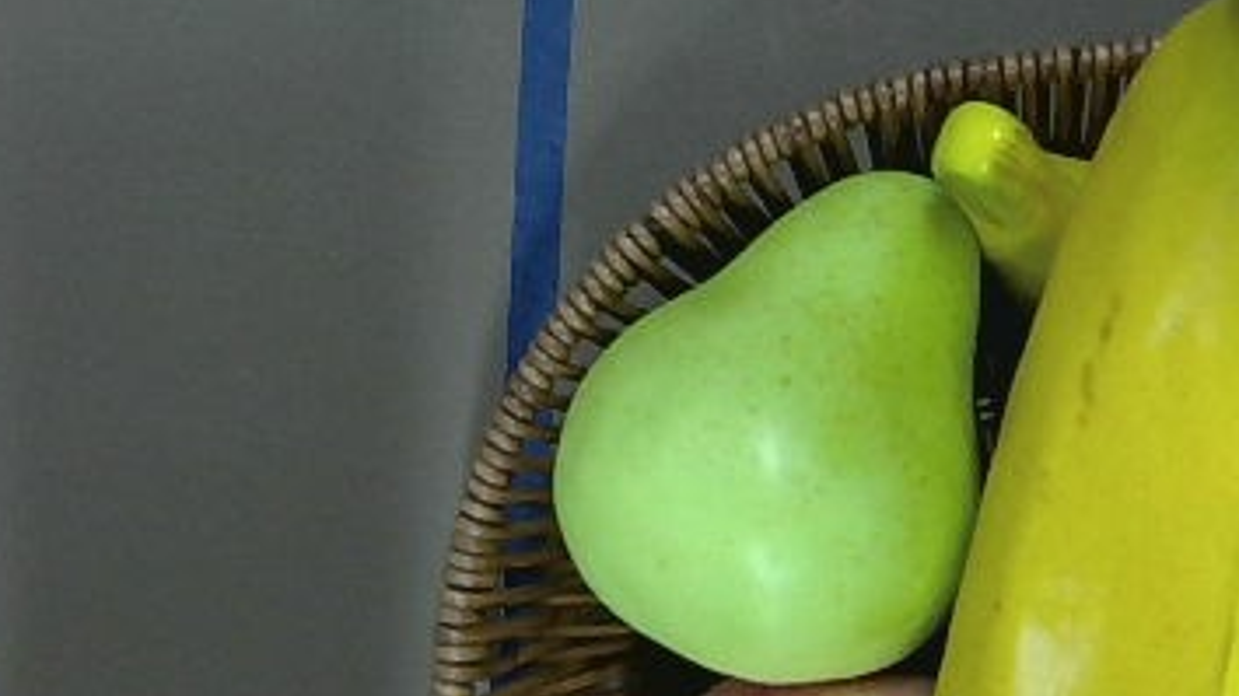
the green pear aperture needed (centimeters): 6.8
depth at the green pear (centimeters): 24.8
